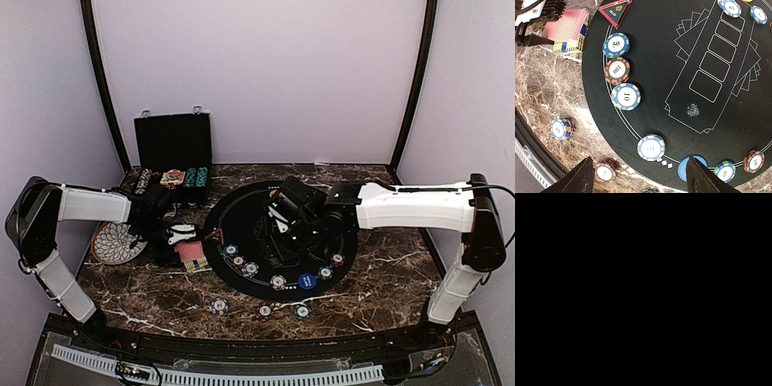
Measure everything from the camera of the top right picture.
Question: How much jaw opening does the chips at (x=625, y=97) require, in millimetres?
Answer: 46 mm

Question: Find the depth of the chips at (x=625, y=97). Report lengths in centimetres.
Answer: 20.0 cm

